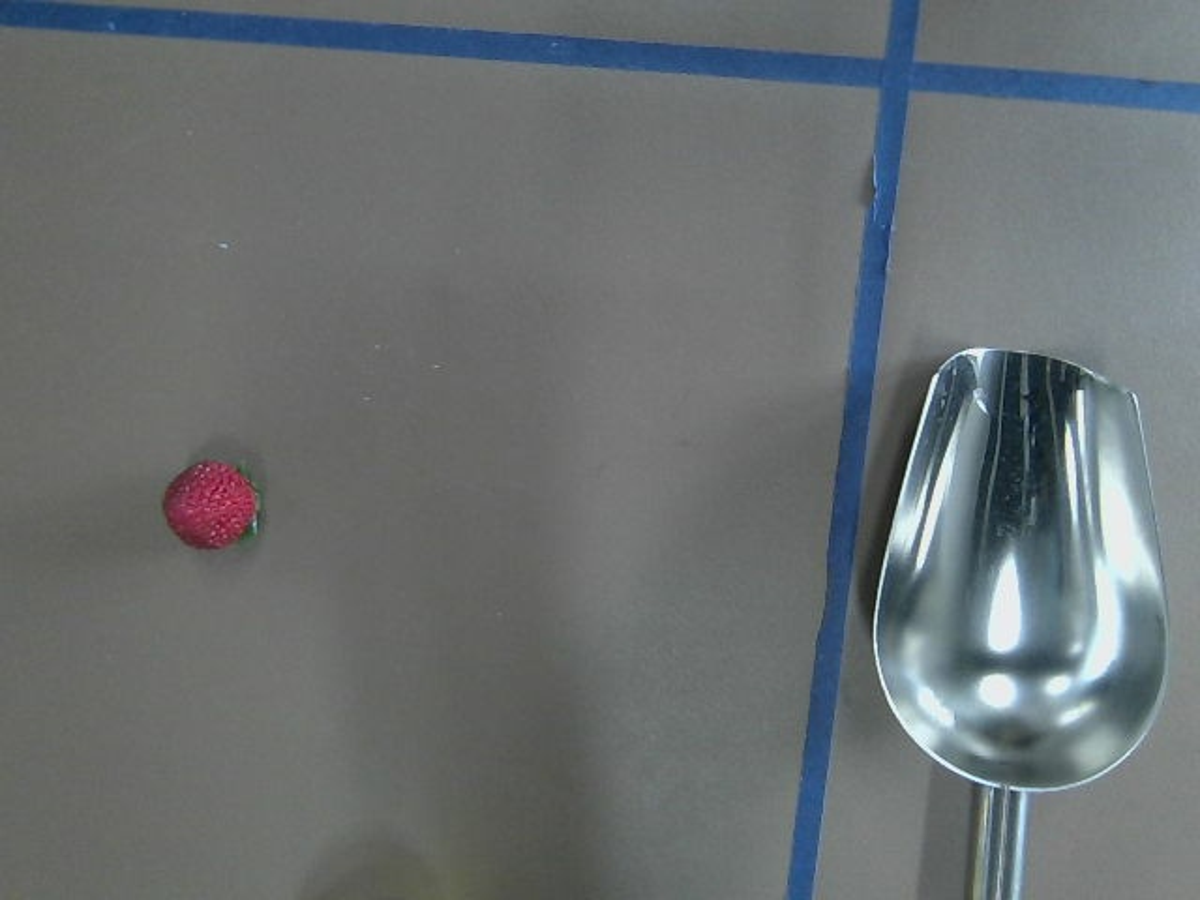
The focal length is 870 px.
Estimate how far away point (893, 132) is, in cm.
30.8
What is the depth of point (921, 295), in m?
0.31
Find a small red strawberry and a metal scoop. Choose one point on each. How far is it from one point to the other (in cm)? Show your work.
Small red strawberry: pixel (210, 501), depth ≈ 31.1 cm
Metal scoop: pixel (1022, 604), depth ≈ 30.2 cm
Difference in the image plane ≈ 28.9 cm
Depth difference = 31.1 - 30.2 = 0.9 cm
Total distance = sqrt(difference in the image plane^2 + depth difference^2) = sqrt(28.9^2 + 0.9^2) = 28.9 cm
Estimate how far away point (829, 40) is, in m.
0.31
